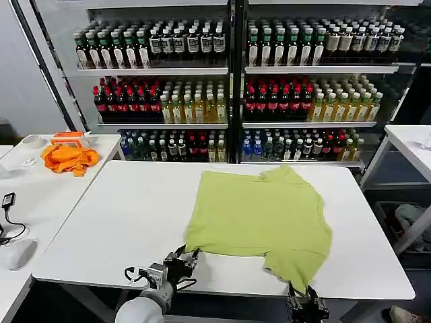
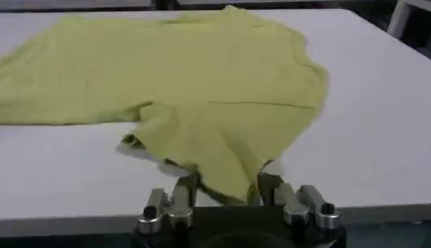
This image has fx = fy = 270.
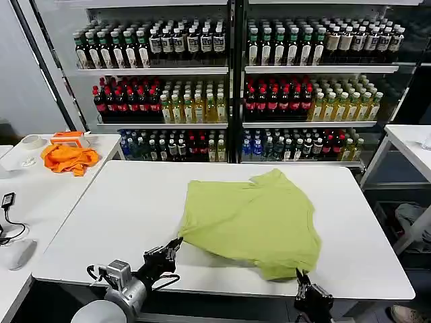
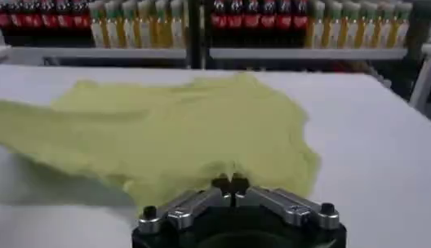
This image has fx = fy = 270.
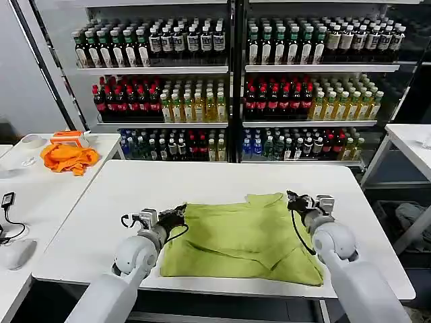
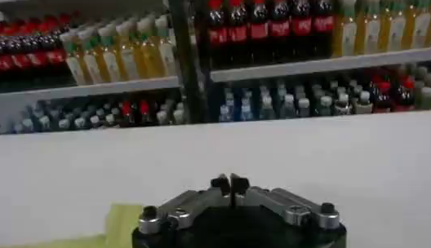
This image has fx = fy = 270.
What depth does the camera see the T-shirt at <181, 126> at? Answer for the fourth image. 0.473 metres.
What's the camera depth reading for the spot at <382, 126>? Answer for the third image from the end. 0.476 metres.
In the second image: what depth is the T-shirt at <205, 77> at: 0.393 metres.
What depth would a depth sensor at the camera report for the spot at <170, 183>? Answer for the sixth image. 0.359 metres.
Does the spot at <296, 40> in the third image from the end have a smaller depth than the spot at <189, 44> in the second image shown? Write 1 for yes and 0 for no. 0
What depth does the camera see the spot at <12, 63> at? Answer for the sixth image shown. 1.046 metres.
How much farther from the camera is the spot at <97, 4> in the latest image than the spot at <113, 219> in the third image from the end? 0.889 metres.
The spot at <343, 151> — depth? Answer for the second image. 0.264 metres.
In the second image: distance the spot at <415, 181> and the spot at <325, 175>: 0.079 metres.
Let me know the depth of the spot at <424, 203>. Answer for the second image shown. 0.214 metres.
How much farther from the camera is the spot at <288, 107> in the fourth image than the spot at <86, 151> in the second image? 0.258 metres.
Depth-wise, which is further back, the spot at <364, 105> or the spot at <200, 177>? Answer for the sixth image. The spot at <364, 105>.
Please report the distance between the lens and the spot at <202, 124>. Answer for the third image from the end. 0.480 metres.
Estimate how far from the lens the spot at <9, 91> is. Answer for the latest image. 1.071 metres.
